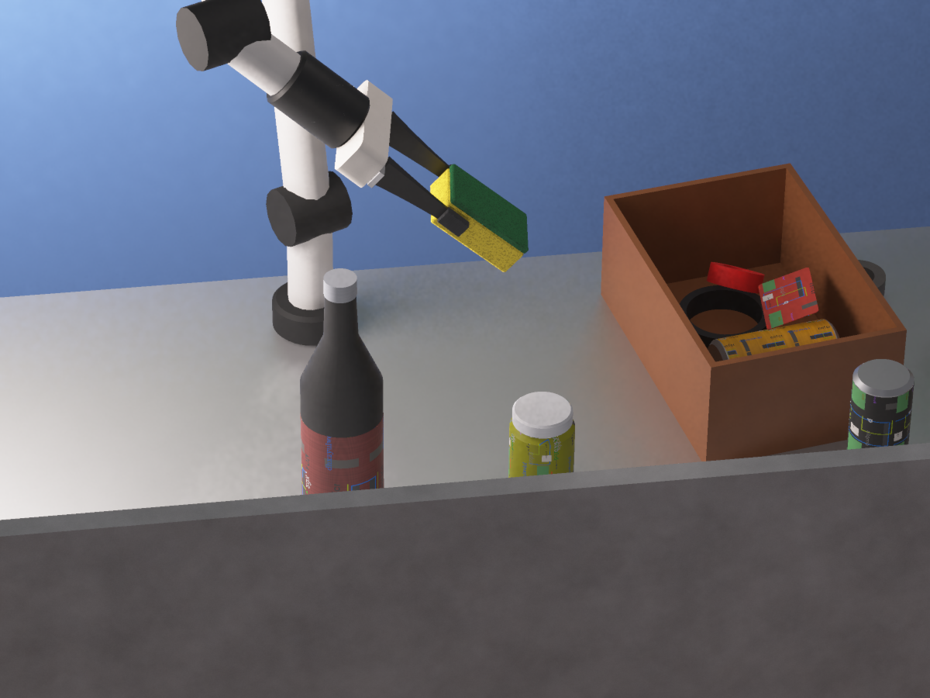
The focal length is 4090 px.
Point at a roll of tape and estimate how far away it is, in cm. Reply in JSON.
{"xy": [735, 278], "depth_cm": 407.2}
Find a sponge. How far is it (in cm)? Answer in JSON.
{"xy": [485, 217], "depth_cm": 370.8}
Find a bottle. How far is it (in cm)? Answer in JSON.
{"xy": [341, 400], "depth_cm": 369.3}
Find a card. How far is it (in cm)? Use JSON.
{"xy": [788, 298], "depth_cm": 402.8}
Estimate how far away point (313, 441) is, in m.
3.730
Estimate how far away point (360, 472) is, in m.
3.744
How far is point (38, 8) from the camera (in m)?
4.339
